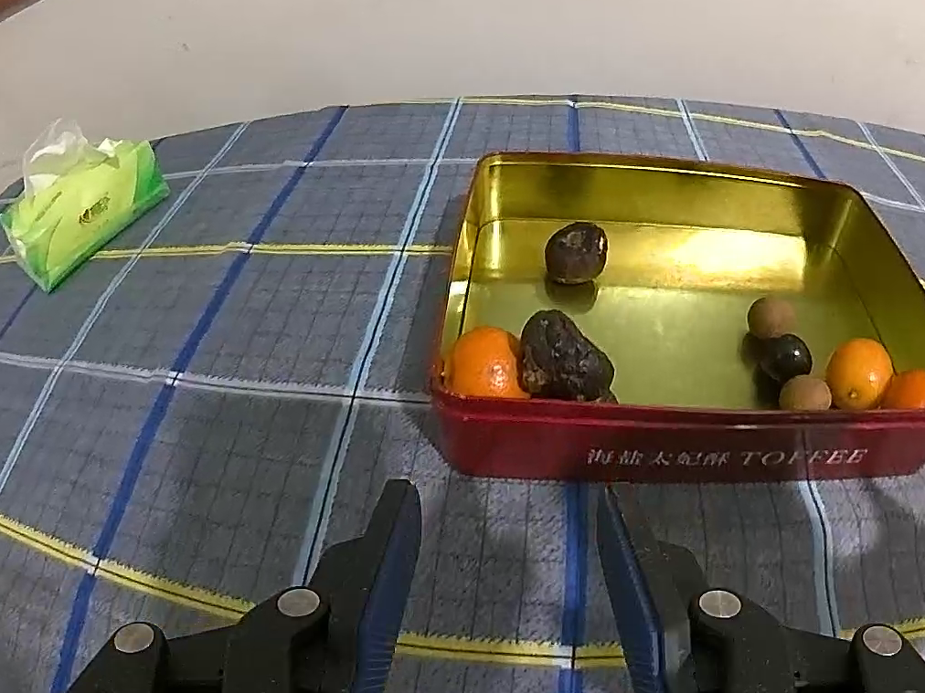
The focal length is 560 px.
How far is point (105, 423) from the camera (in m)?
0.243
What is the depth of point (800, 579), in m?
0.187
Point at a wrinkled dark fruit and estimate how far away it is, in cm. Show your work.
Position in the image: (560, 364)
Edges: (522, 352), (607, 357)
Size in the image = √((607 − 522)² + (357 − 352)²) = 85 px
Actual size ≈ 3.1 cm
Distance = focal length × actual size ÷ size in the image = 560 × 3.1 ÷ 85 = 20.4 cm
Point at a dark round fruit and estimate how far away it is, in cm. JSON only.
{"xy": [784, 356], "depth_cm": 23.8}
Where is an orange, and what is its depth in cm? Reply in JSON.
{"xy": [860, 369], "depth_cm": 21.9}
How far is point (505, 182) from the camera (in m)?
0.318
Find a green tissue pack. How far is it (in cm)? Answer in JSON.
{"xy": [83, 192], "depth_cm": 31.9}
